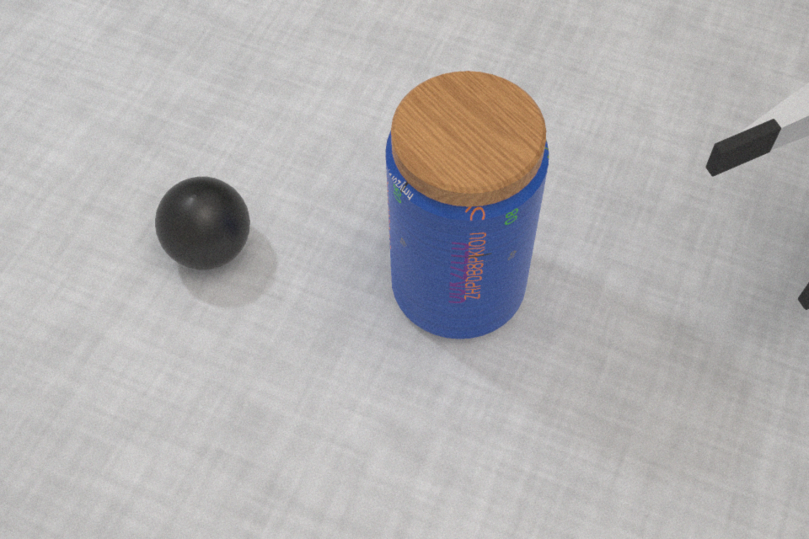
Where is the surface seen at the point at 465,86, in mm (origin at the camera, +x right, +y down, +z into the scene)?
(31, -92, 510)

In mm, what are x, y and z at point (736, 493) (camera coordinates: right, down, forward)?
(182, 123, 559)

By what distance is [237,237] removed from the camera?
0.606 meters

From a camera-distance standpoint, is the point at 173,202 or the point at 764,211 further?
the point at 764,211

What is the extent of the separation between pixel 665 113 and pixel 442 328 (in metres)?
0.233

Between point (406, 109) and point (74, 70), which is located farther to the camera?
point (74, 70)

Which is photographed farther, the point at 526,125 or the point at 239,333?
the point at 239,333

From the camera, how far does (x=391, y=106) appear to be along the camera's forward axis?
701 mm

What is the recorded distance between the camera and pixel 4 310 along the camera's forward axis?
62.3cm

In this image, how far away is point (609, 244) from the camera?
0.642 meters

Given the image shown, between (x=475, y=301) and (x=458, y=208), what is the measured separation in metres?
0.088

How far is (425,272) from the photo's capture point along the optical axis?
547 mm

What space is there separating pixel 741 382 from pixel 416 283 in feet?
0.655

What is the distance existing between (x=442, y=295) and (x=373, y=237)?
0.101 metres

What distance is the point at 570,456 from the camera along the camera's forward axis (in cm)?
57.1

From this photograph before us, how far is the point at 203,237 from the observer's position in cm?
59.4

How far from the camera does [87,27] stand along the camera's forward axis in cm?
74.2

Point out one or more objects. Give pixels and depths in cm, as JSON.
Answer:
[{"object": "jar", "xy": [463, 200], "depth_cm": 48.5}]
